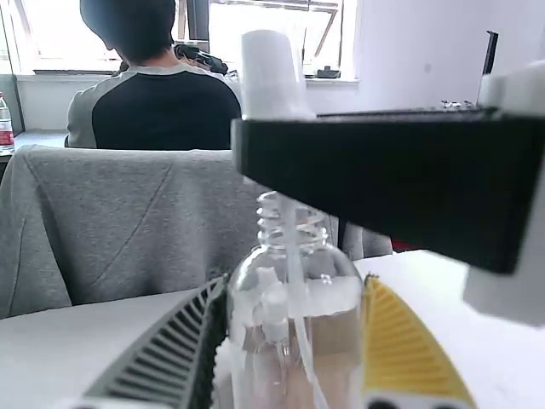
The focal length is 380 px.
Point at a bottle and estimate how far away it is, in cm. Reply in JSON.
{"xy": [267, 302], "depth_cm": 10.9}
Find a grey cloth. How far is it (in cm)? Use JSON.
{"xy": [100, 225], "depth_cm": 46.7}
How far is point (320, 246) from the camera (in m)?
0.116
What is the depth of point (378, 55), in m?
2.293
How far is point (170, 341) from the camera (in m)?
0.090
